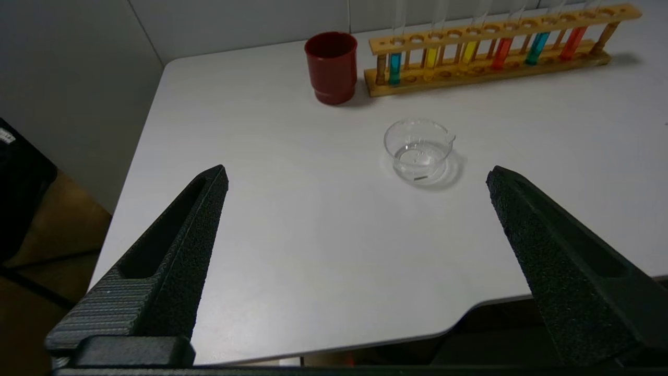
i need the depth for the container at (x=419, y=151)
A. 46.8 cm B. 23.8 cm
A
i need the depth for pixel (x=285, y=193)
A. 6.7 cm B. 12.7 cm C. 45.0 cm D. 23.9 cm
C
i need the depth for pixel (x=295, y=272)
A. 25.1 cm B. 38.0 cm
B
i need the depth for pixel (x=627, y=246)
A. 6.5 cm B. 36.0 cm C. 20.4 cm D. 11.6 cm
B
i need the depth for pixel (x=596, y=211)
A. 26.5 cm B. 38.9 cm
B
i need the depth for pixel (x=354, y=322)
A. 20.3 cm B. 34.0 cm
B
